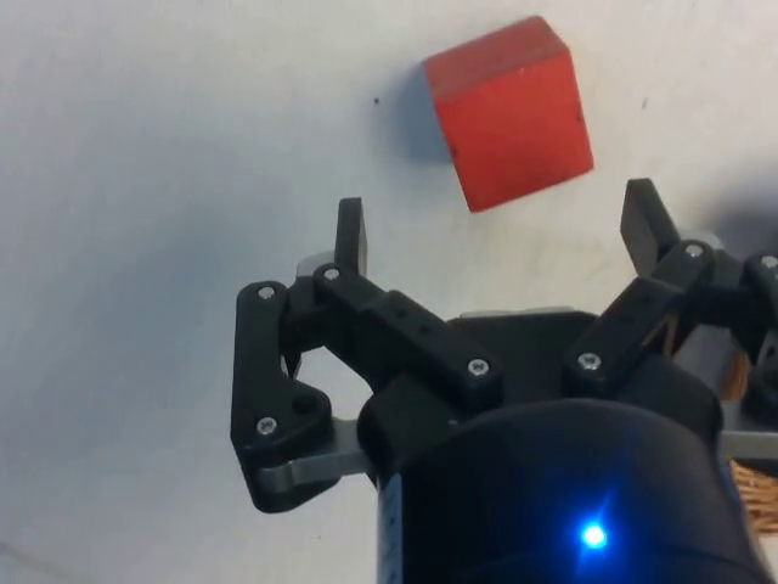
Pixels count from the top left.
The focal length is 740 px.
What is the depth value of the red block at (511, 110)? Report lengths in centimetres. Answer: 26.8 centimetres
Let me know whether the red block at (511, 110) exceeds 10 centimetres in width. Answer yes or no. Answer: no
